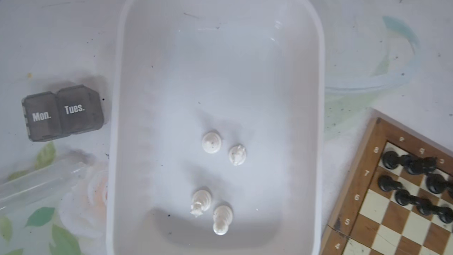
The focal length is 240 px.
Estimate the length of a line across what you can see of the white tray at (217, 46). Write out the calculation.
Physical size: about 16.2 cm
Edge pixels: (111, 134), (322, 145)
Size in pixels = sqrt((322 - 111)^2 + (145 - 134)^2) = 211 px
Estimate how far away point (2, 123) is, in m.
0.232
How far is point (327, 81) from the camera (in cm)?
26.4
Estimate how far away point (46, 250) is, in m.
0.232
